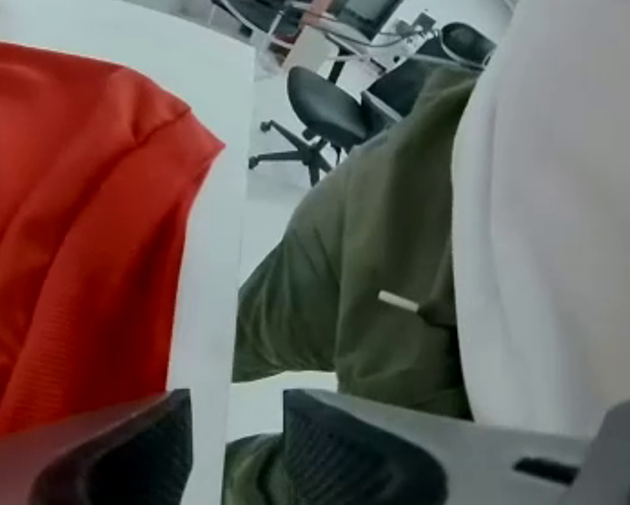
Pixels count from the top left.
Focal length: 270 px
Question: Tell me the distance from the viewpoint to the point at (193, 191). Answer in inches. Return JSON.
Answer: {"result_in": 6}

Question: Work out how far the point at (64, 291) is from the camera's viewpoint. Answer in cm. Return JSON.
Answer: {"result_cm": 8}

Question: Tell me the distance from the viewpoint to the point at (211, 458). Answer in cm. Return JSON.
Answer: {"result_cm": 10}

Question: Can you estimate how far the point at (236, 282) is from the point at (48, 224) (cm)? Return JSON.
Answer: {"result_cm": 10}

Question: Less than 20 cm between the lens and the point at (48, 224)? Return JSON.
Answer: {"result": true}

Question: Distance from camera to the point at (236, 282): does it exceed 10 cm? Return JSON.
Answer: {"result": true}

